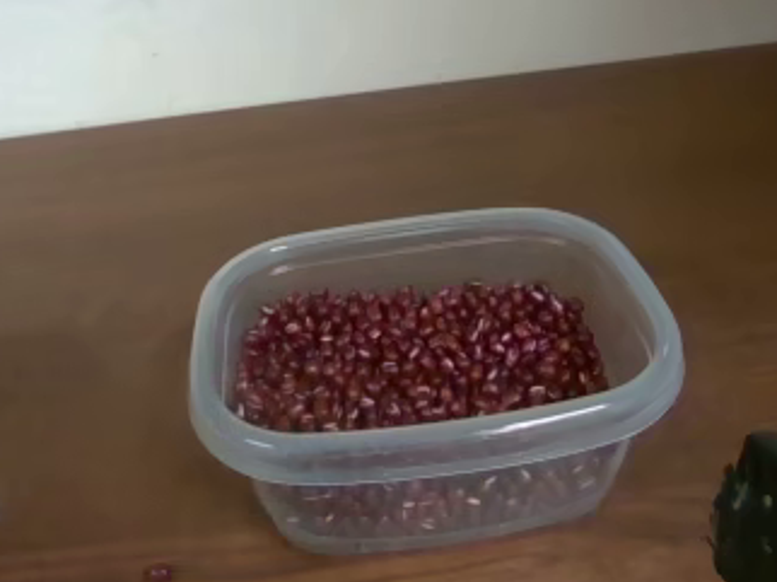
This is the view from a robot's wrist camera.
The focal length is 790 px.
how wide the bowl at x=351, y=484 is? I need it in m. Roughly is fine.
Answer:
0.15
